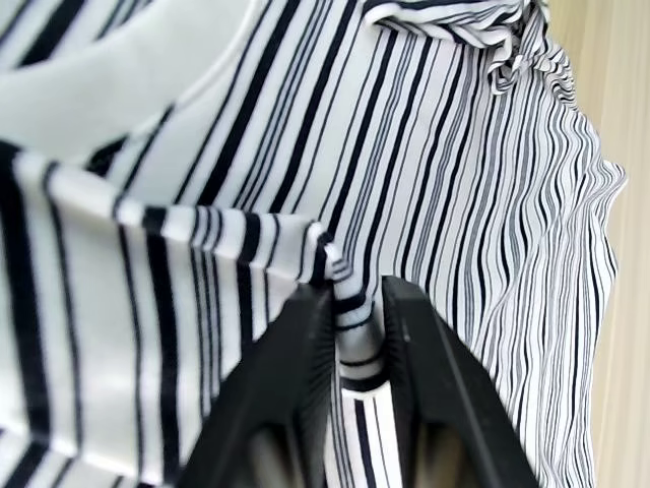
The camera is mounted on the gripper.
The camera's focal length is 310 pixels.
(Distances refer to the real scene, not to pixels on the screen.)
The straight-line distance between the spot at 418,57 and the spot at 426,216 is 0.085m.
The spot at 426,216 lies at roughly 0.171m from the camera.
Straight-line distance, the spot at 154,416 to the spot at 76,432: 0.019m.
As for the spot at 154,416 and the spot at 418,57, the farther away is the spot at 418,57.
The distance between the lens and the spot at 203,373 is 0.098m.
